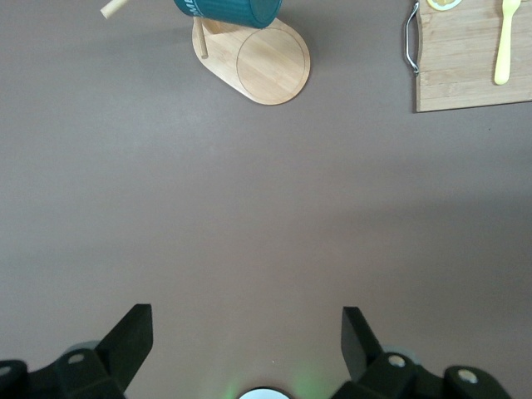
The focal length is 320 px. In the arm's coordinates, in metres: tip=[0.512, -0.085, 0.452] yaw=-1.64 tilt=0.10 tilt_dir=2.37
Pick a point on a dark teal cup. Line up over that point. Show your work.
Dark teal cup: pixel (248, 12)
Where the gripper would land: (279, 195)
Error right in the image ≈ -0.017 m
Error up in the image ≈ 0.220 m
Image right, in the arm's axes = (cos(yaw), sin(yaw)) = (cos(-1.64), sin(-1.64)) = (-0.069, -0.998)
Image up, in the arm's axes = (-sin(yaw), cos(yaw)) = (0.998, -0.069)
Move = error right · image right + error up · image up = -0.017 · (-0.069, -0.998) + 0.220 · (0.998, -0.069) = (0.221, 0.002) m
New position = tip + move = (0.512, -0.085) + (0.221, 0.002) = (0.733, -0.083) m
Length of the move = √(0.221² + 0.002²) = 0.221 m
Lined up to begin with (within 0.02 m)? 0.221 ≥ 0.02, so no
